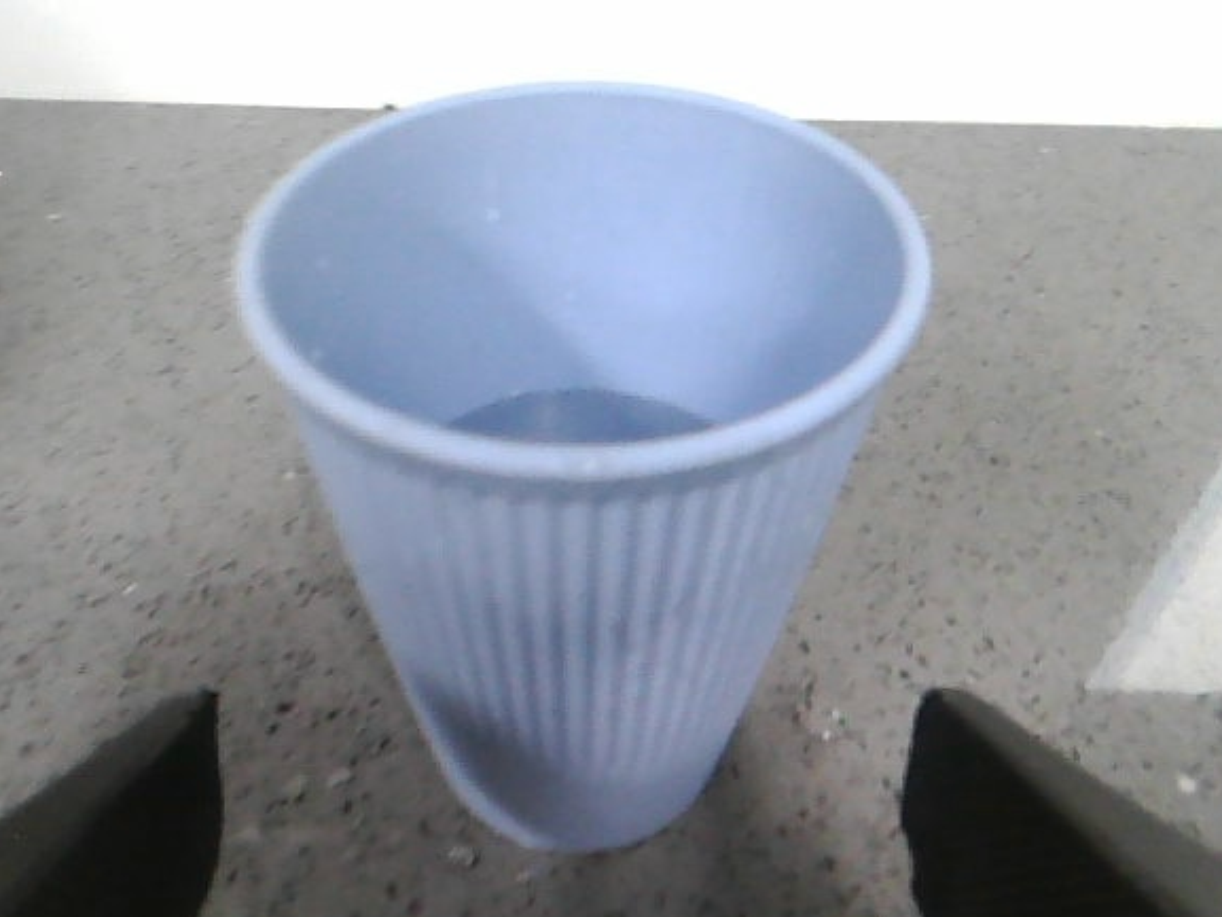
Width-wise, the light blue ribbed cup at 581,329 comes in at 8 cm.
